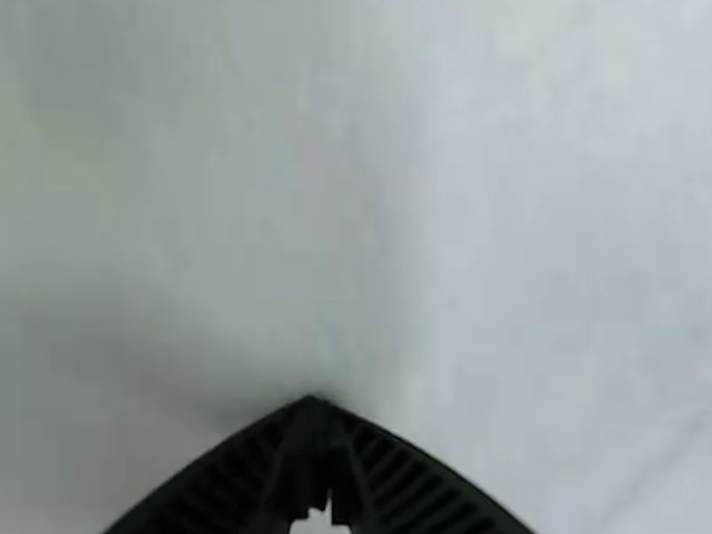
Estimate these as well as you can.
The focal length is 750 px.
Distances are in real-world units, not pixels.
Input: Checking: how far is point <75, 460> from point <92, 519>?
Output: 1.5 centimetres
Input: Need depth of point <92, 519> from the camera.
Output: 15.0 centimetres
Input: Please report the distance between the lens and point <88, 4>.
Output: 10.8 centimetres
